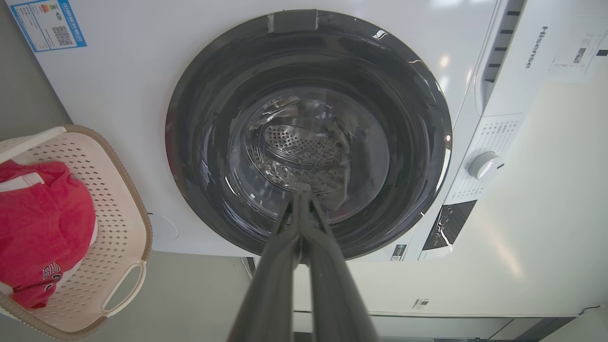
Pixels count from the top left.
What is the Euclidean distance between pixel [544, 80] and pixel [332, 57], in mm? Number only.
402
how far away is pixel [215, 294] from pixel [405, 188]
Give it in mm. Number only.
1184
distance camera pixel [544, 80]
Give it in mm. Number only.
403
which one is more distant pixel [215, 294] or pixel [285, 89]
pixel [215, 294]
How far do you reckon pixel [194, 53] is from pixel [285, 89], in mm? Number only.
166
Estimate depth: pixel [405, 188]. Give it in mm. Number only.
452
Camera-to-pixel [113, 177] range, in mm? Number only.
449
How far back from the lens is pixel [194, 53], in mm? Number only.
393
